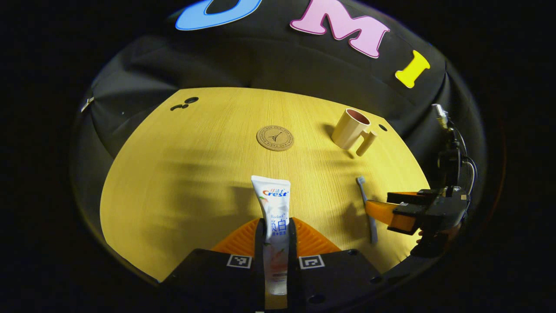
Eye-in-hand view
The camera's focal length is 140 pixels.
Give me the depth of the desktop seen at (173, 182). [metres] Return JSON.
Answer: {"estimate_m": 0.210}
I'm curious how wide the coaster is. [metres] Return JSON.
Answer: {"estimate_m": 0.093}
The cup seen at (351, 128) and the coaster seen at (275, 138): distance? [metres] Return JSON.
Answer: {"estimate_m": 0.191}
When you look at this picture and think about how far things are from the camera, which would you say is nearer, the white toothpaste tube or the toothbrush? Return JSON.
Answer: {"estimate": "white toothpaste tube"}
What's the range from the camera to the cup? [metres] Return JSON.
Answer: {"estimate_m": 0.301}
